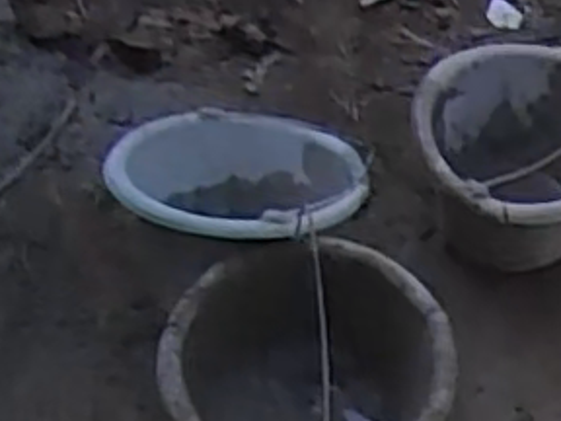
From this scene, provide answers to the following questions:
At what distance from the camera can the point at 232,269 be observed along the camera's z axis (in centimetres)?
113.7

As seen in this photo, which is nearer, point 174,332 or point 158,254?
point 174,332

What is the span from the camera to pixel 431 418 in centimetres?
101.2

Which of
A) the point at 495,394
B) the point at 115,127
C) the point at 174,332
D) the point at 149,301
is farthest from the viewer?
the point at 115,127

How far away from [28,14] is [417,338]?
752mm

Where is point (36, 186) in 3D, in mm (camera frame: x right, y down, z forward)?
(-287, -29, 1415)

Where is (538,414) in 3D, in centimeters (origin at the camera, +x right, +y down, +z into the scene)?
(25.8, 20.4, 118.3)

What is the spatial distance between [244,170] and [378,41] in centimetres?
34.0

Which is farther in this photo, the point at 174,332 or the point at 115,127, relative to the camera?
the point at 115,127

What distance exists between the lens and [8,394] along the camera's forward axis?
4.075 feet

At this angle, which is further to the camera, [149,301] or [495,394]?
[149,301]

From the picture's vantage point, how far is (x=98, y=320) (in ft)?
4.268

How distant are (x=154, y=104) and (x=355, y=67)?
0.849 feet

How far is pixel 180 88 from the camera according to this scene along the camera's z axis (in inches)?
59.46

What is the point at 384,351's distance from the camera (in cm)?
117.6

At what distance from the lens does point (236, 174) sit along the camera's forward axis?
1.306m

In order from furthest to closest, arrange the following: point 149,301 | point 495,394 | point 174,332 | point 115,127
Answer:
point 115,127, point 149,301, point 495,394, point 174,332

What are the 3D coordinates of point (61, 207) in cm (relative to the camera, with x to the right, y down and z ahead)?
(-25.3, -0.4, 139.5)

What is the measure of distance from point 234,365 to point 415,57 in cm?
55.6

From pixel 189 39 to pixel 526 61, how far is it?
18.67 inches

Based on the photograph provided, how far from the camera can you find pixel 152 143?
1288 millimetres

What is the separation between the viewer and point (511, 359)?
121.0cm

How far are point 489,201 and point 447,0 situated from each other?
50.4 centimetres
